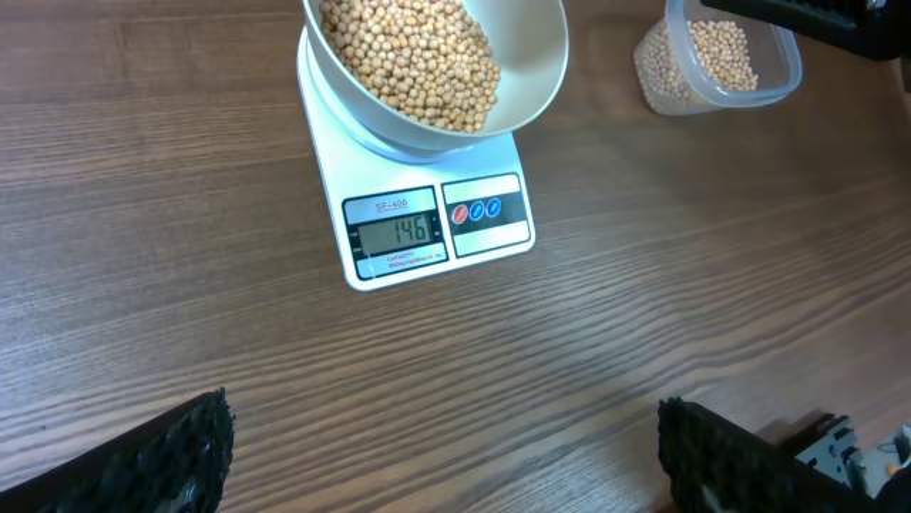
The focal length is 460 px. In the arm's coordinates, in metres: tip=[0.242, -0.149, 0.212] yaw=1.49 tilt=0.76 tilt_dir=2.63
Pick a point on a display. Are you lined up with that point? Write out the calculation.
Display: at (403, 232)
Going straight down, the gripper lands at: (327, 377)
Gap right in the picture ~ 0.042 m
Gap up in the picture ~ 0.098 m
Picture right, in the arm's axes = (cos(yaw), sin(yaw)) = (cos(1.49), sin(1.49)) = (0.081, 0.997)
Picture up, in the arm's axes = (-sin(yaw), cos(yaw)) = (-0.997, 0.081)
Move = gap right * picture right + gap up * picture up = 0.042 * (0.081, 0.997) + 0.098 * (-0.997, 0.081) = (-0.094, 0.050) m
Target = tip + move = (0.242, -0.149) + (-0.094, 0.050) = (0.148, -0.099) m
Length of the move = sqrt((-0.094)**2 + 0.050**2) = 0.106 m
Lined up (within 0.02 m)? 0.106 >= 0.02, so no
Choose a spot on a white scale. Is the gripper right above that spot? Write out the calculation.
White scale: at (429, 208)
Going straight down, the gripper lands at: (327, 377)
Gap right in the picture ~ 0.060 m
Gap up in the picture ~ 0.117 m
Picture right, in the arm's axes = (cos(yaw), sin(yaw)) = (cos(1.49), sin(1.49)) = (0.081, 0.997)
Picture up, in the arm's axes = (-sin(yaw), cos(yaw)) = (-0.997, 0.081)
Move = gap right * picture right + gap up * picture up = 0.060 * (0.081, 0.997) + 0.117 * (-0.997, 0.081) = (-0.112, 0.069) m
Target = tip + move = (0.242, -0.149) + (-0.112, 0.069) = (0.130, -0.080) m
Length of the move = sqrt((-0.112)**2 + 0.069**2) = 0.132 m
Lined up (within 0.02 m)? 0.132 >= 0.02, so no
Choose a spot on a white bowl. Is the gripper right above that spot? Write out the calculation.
White bowl: at (523, 23)
Going straight down, the gripper lands at: (327, 377)
Gap right in the picture ~ 0.107 m
Gap up in the picture ~ 0.242 m
Picture right, in the arm's axes = (cos(yaw), sin(yaw)) = (cos(1.49), sin(1.49)) = (0.081, 0.997)
Picture up, in the arm's axes = (-sin(yaw), cos(yaw)) = (-0.997, 0.081)
Move = gap right * picture right + gap up * picture up = 0.107 * (0.081, 0.997) + 0.242 * (-0.997, 0.081) = (-0.233, 0.126) m
Target = tip + move = (0.242, -0.149) + (-0.233, 0.126) = (0.009, -0.023) m
Length of the move = sqrt((-0.233)**2 + 0.126**2) = 0.265 m
Lined up (within 0.02 m)? 0.265 >= 0.02, so no
